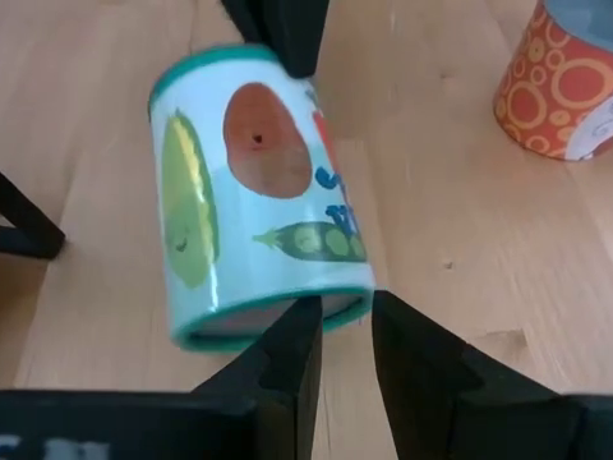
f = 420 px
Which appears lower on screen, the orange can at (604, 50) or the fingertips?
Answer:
the fingertips
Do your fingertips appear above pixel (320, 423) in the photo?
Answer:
yes
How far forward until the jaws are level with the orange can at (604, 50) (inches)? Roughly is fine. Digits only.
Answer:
3
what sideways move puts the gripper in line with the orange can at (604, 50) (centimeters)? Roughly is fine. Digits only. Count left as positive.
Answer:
-10
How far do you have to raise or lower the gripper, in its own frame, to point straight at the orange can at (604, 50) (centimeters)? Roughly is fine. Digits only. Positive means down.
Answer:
-7
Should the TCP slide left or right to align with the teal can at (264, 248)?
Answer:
left
